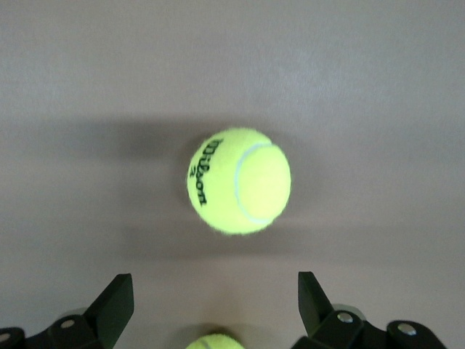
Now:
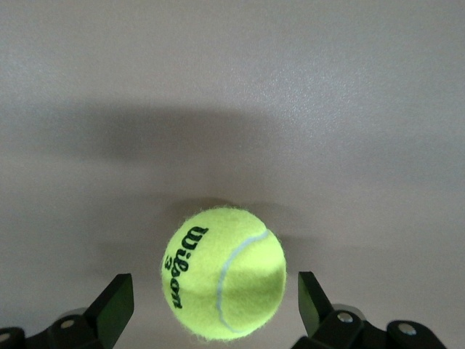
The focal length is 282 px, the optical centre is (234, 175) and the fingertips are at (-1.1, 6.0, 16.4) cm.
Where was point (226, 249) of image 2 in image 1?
[239, 150]
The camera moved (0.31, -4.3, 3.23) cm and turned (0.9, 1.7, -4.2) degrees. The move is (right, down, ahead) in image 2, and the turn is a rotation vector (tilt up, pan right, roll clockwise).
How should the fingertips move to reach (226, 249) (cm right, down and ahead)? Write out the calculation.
Match in image 1: (239, 150)
Lens distortion: small
Without the rotation = (239, 150) rotated by (-0.9, -1.7, 4.2) degrees = (232, 155)
Disparity in y = 155 − 249 = -94 px
Pixels from centre = 155 − 175 = -20 px
Depth = (focal length × move down − pixels from centre × move ahead) ÷ disparity = (282 × (-4.3) − (-20) × 3.23) ÷ (-94) = (-1212.6 − (-64.6)) ÷ (-94) = -1148 ÷ (-94) = 12.2 cm
Right of the camera = (x − centre x) × depth ÷ focal length = (226 − 234) × 12.2 ÷ 282 = -0.3 cm
Down from the camera = (y − centre y) × depth ÷ focal length = (249 − 175) × 12.2 ÷ 282 = 3.2 cm
From the fingertips = (right, down, depth) − fingertips = (-0.3, 3.2, 12.2) − (-1.1, 6.0, 16.4) = (0.8, -2.8, -4.2) cm
Between the fingers? no
